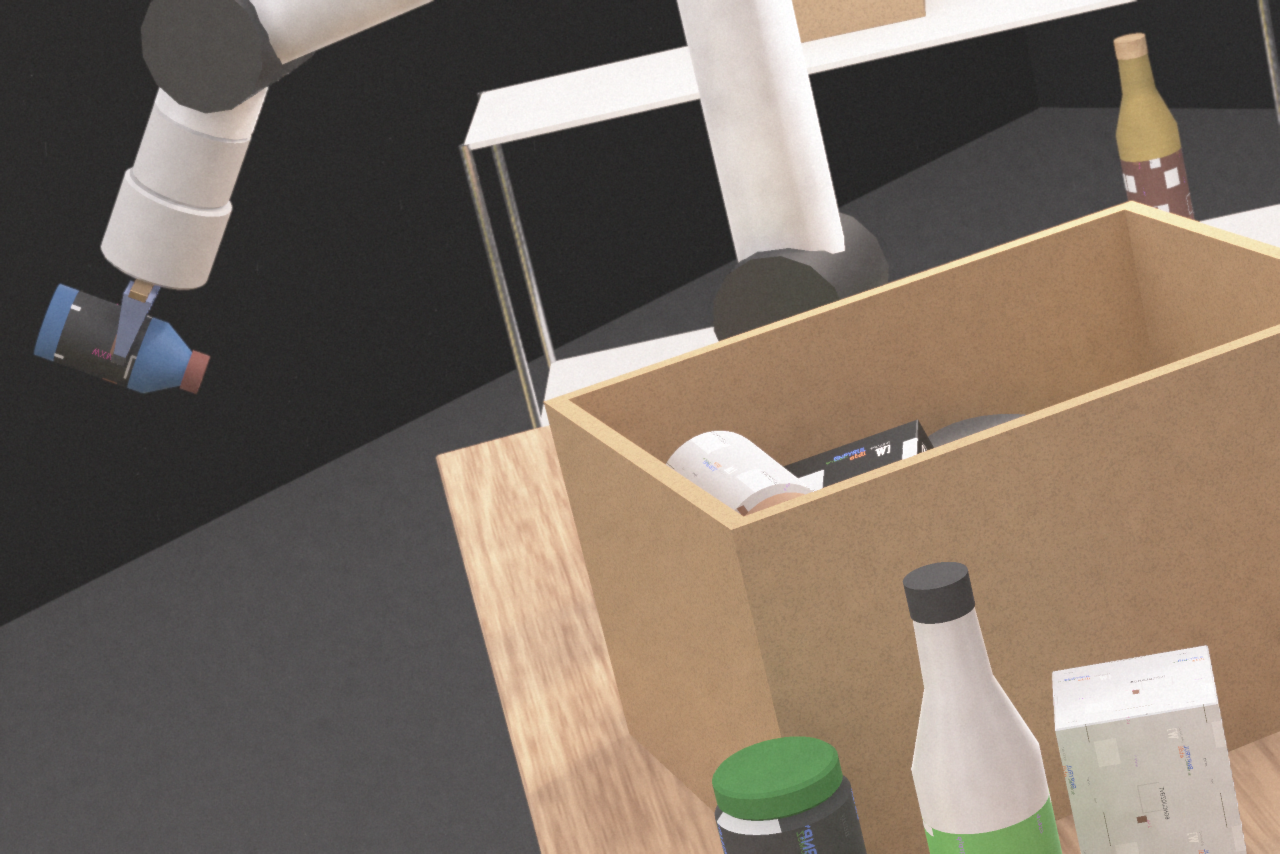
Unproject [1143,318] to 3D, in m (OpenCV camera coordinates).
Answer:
(0.316, -0.068, 1.911)

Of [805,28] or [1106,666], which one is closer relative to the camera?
[1106,666]

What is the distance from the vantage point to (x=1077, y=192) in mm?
5530

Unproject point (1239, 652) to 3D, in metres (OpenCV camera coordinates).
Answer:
(0.324, 0.122, 1.644)

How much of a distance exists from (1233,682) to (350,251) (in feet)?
11.558

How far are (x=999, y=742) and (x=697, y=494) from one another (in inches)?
10.48

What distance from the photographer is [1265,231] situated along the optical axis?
3.046 metres

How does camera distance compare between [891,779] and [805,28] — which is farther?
[805,28]

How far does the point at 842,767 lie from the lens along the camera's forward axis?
1576 millimetres

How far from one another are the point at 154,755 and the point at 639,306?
1.723m

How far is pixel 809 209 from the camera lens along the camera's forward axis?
2.023 meters

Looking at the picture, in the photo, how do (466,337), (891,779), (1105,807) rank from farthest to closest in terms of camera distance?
(466,337) → (891,779) → (1105,807)

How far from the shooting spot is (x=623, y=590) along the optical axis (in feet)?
5.789

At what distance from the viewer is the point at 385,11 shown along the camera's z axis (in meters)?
2.101

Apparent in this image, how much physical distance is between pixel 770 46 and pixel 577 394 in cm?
32.4

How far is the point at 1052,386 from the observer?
190.0 cm

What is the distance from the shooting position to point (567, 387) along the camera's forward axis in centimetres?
310.1
